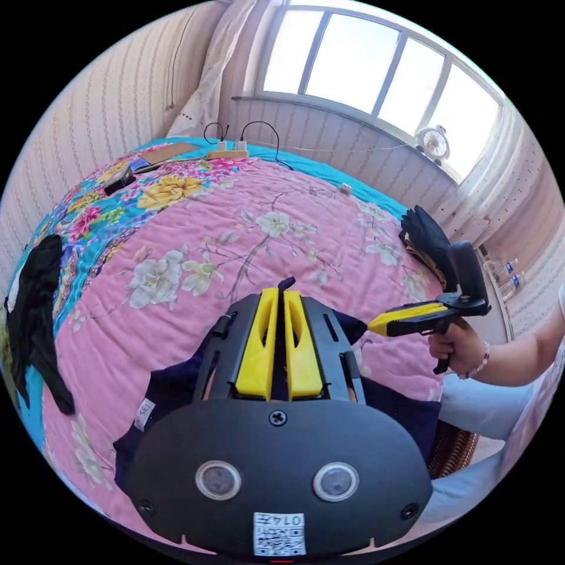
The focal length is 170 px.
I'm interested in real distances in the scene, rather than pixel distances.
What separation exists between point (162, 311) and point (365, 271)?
17.18 inches

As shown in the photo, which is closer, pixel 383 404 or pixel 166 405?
pixel 166 405

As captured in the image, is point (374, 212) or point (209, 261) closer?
point (209, 261)

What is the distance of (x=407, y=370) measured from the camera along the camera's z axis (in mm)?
262

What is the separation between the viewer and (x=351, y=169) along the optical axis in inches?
43.61

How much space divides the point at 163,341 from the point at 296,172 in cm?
74.5

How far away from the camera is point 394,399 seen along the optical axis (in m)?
0.215

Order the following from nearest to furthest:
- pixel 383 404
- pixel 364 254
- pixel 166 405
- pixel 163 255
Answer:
pixel 166 405
pixel 383 404
pixel 163 255
pixel 364 254

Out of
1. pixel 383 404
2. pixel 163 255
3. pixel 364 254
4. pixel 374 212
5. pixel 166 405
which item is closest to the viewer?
pixel 166 405

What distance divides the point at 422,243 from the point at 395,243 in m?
0.094

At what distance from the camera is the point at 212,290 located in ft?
0.887

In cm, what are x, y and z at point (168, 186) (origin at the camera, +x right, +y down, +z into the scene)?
(-40.7, -35.8, 42.7)

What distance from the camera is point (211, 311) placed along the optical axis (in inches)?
10.01

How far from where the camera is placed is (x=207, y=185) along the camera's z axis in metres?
0.461

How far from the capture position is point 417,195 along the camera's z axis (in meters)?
0.980

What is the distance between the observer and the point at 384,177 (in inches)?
40.52

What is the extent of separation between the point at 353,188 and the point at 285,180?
0.339 m

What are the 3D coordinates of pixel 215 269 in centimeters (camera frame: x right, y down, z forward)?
(-12.8, -3.5, 29.1)

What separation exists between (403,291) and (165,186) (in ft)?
2.687

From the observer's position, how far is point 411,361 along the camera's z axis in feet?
0.894

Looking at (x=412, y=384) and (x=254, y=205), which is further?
(x=254, y=205)

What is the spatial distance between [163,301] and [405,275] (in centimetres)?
59.2

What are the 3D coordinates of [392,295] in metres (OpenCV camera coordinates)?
(0.264, 0.017, 0.353)
